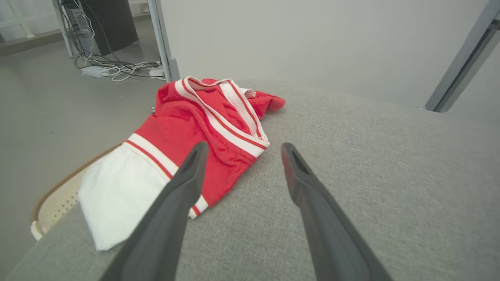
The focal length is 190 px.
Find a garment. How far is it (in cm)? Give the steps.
Location: (187, 132)
Opposite edges: (97, 249), (241, 87)
Apparent span = sqrt((241 - 97)^2 + (249 - 87)^2) = 217 px
Real span ≈ 21.2 cm
Distance from the camera = focal length * real span / apparent span = 190 * 21.2 / 217 = 18.6 cm
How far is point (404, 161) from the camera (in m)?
0.21
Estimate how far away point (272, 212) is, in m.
0.17
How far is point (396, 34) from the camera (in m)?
0.49
